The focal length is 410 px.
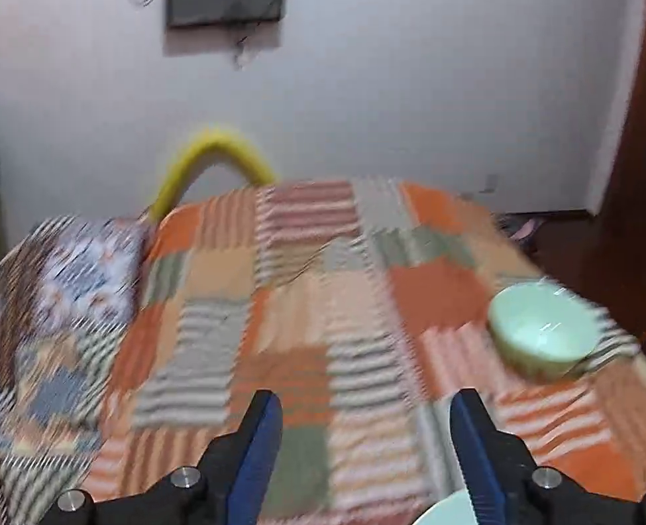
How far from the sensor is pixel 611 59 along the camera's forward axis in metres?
1.620

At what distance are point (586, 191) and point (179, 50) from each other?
7.490 ft

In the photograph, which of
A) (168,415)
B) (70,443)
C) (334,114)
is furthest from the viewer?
(334,114)

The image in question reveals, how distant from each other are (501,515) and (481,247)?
0.735 m

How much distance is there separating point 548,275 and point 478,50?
1.063 m

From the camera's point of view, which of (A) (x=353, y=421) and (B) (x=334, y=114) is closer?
(A) (x=353, y=421)

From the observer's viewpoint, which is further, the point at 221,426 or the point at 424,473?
the point at 221,426

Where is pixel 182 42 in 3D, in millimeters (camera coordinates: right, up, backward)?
(-505, 766, -1215)

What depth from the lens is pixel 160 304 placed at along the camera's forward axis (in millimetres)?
636

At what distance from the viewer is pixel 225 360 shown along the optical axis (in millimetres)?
488

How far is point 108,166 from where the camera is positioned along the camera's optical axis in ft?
4.454

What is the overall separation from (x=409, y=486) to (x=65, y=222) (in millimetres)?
841

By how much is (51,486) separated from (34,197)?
4.282 feet

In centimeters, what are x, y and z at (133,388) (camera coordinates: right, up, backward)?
(-26.4, -16.6, -49.7)

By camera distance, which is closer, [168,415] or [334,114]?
[168,415]

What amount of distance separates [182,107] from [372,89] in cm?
71.8

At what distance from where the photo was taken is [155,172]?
1.428 m

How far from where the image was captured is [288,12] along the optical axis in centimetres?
125.1

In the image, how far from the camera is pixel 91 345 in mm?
568

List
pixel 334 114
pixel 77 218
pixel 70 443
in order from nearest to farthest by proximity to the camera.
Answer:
pixel 70 443 → pixel 77 218 → pixel 334 114

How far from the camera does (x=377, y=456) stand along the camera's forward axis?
34.8cm

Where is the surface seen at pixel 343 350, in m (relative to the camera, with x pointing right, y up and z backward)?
(0.024, -0.106, -0.485)

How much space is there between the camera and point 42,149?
1.230 metres
